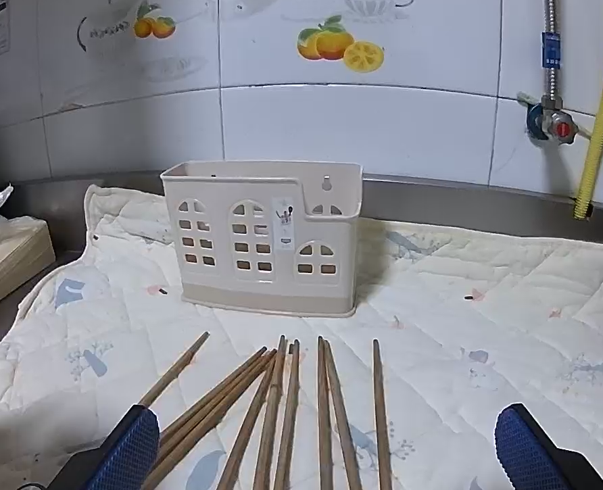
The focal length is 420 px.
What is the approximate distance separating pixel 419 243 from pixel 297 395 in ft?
0.796

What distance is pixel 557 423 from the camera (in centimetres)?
25.8

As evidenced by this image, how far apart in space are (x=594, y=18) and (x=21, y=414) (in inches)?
27.85

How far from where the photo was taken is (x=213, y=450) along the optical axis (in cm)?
26.2

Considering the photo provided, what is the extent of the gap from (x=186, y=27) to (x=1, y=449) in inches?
19.65

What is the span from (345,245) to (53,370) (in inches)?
12.05

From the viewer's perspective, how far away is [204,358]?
36.0cm

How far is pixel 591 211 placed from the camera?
410mm

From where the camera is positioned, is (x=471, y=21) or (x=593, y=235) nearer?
(x=471, y=21)

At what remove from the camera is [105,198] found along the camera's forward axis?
20.85 inches

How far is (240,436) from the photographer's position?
0.877 ft

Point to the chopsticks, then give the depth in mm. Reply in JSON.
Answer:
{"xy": [284, 461], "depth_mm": 247}

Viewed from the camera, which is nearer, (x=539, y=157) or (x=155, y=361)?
(x=155, y=361)

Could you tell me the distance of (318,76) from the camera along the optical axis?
45.9cm

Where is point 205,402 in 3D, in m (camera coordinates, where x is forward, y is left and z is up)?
(0.303, 0.076, -0.121)

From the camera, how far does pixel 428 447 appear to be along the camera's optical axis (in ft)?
0.838

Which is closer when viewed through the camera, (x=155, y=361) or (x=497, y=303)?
(x=155, y=361)

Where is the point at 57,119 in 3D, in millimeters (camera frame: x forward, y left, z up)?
(560, 387, 209)
